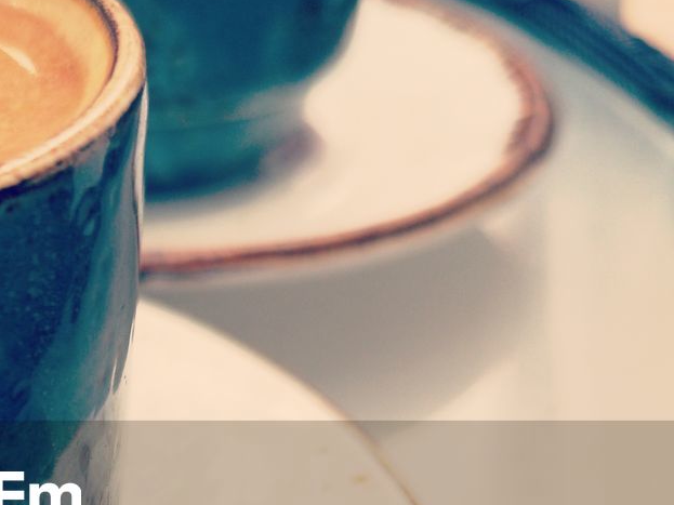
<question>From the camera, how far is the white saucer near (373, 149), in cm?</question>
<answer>34.9</answer>
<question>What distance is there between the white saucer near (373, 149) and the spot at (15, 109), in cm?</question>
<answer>13.0</answer>
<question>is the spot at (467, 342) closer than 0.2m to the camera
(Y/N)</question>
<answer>N</answer>
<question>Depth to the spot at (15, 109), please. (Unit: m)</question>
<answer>0.234</answer>
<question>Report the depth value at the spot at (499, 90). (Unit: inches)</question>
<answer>13.9</answer>
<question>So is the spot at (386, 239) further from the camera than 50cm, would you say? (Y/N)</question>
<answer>N</answer>
